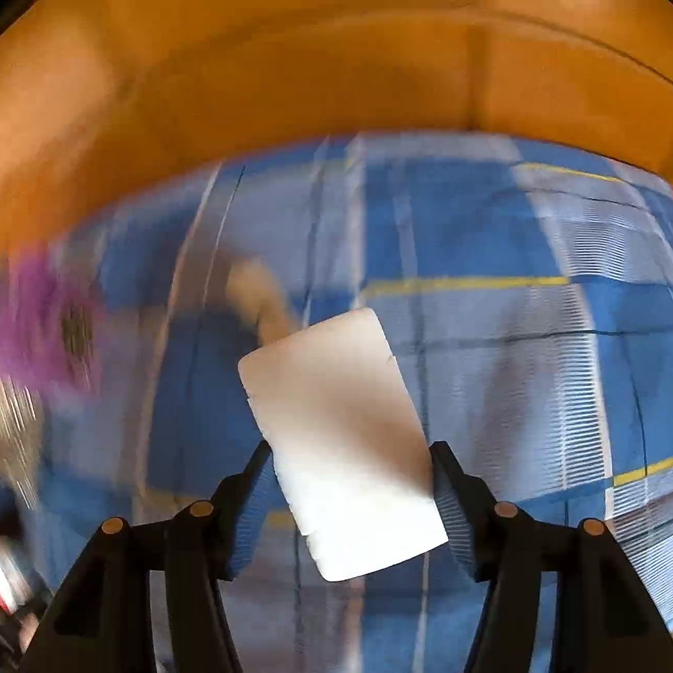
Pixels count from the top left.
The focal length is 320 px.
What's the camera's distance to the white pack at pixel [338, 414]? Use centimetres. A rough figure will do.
Approx. 12 cm

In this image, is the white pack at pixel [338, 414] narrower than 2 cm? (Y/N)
N

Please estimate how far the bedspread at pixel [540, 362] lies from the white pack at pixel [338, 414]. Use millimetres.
Approx. 169 mm

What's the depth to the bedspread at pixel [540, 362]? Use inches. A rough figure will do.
Approx. 8 in

